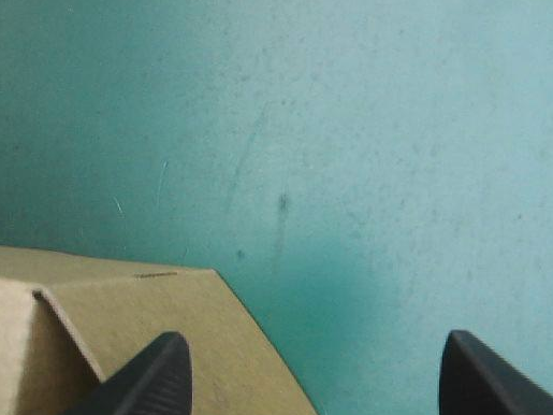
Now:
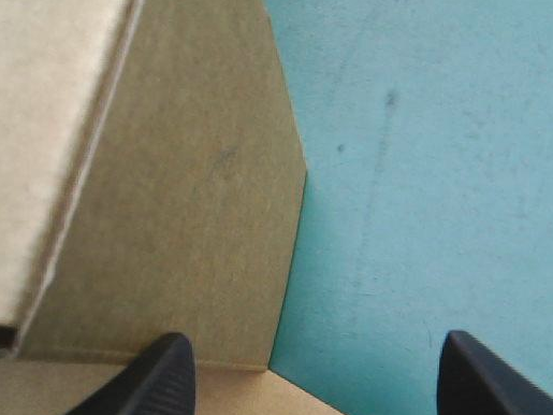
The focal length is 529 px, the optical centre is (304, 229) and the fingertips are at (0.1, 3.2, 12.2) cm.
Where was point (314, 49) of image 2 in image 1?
[209, 157]
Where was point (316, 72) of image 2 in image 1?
[213, 179]
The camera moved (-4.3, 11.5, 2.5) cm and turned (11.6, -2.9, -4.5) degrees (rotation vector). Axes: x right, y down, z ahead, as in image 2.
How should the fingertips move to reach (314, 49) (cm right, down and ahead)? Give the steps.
In image 1: (209, 157)
Lens distortion: small
Without the rotation = (209, 157) rotated by (-11.6, 2.9, 4.5) degrees = (239, 259)
Shift in y = 259 - 49 = 210 px
Pixels from centre = 259 - 229 = 30 px
Depth = (focal length · move down - pixels from centre · move ahead) / shift = (529 · 11.5 - 30 · 2.5) / 210 = (6083.5 - 75) / 210 = 6008.5 / 210 = 28.6 cm
Right of the camera = (x - centre x) · depth / focal length = (314 - 304) · 28.6 / 529 = 0.5 cm
Down from the camera = (y - centre y) · depth / focal length = (49 - 229) · 28.6 / 529 = -9.7 cm
From the fingertips = (right, down, depth) - fingertips = (0.5, -9.7, 28.6) - (0.1, 3.2, 12.2) = (0.4, -12.9, 16.4) cm
Would the fingertips close on that exact spot? no
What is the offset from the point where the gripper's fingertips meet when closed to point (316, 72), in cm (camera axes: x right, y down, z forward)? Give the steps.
In image 1: (213, 179)
Lens distortion: small
Without the rotation = (213, 179) rotated by (-11.6, 2.9, 4.5) degrees = (240, 280)
Shift in y = 280 - 72 = 208 px
Pixels from centre = 280 - 229 = 51 px
Depth = (focal length · move down - pixels from centre · move ahead) / shift = (529 · 11.5 - 51 · 2.5) / 208 = (6083.5 - 127.5) / 208 = 5956 / 208 = 28.6 cm
Right of the camera = (x - centre x) · depth / focal length = (316 - 304) · 28.6 / 529 = 0.6 cm
Down from the camera = (y - centre y) · depth / focal length = (72 - 229) · 28.6 / 529 = -8.5 cm
From the fingertips = (right, down, depth) - fingertips = (0.6, -8.5, 28.6) - (0.1, 3.2, 12.2) = (0.5, -11.7, 16.4) cm
Would the fingertips close on that exact spot? no
